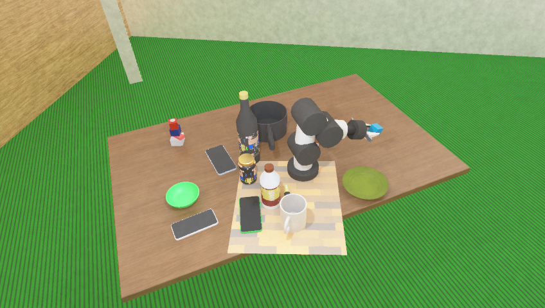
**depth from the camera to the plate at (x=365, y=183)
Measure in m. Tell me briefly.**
1.25 m or so.

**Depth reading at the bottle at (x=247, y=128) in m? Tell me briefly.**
About 1.22 m.

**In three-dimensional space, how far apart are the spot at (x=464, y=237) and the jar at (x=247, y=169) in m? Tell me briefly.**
Roughly 1.54 m in a straight line.

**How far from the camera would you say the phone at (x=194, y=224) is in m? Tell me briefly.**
1.13 m or so.

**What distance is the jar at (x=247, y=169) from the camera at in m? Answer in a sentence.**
It's about 1.21 m away.

